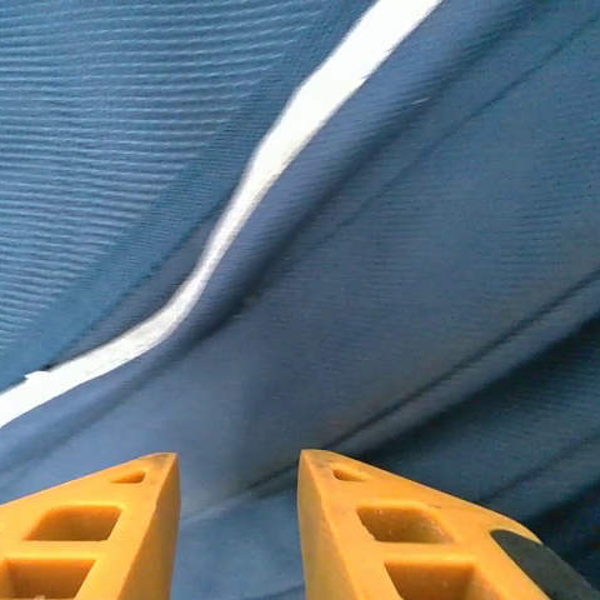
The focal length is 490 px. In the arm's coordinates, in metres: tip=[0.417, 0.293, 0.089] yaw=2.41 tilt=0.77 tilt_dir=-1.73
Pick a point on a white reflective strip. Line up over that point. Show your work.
White reflective strip: pixel (236, 213)
Where the gripper would land: (278, 461)
Gap right in the picture: about 0.002 m
Gap up in the picture: about 0.050 m
Picture right, in the arm's axes = (cos(yaw), sin(yaw)) = (cos(2.41), sin(2.41)) = (-0.744, 0.668)
Picture up, in the arm's axes = (-sin(yaw), cos(yaw)) = (-0.668, -0.744)
Move = gap right * picture right + gap up * picture up = 0.002 * (-0.744, 0.668) + 0.050 * (-0.668, -0.744) = (-0.035, -0.036) m
Goal = tip + move = (0.417, 0.293) + (-0.035, -0.036) = (0.382, 0.257) m
Length of the move = sqrt((-0.035)^2 + (-0.036)^2) = 0.050 m
Lined up before the move (within 0.02 m)? 0.050 >= 0.02, so no
